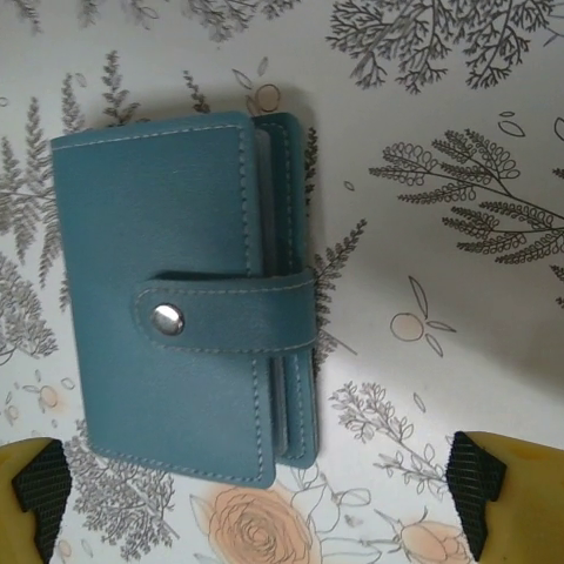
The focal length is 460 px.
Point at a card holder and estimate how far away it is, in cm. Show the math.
Pixel: (182, 214)
Edges: (174, 120), (205, 479)
Apparent size = sqrt((205 - 174)**2 + (479 - 120)**2) = 360 px
Real size ~ 10.2 cm
Depth = focal length * real size / apparent size = 460 * 10.2 / 360 = 13.0 cm
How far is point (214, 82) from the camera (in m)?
0.133
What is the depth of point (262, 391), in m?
0.126
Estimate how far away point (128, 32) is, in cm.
14.1
